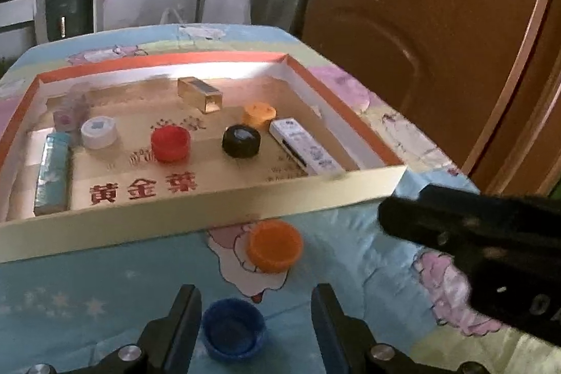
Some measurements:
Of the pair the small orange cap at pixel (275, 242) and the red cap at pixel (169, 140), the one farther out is the red cap.
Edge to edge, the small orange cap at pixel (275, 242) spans 3.1 cm.
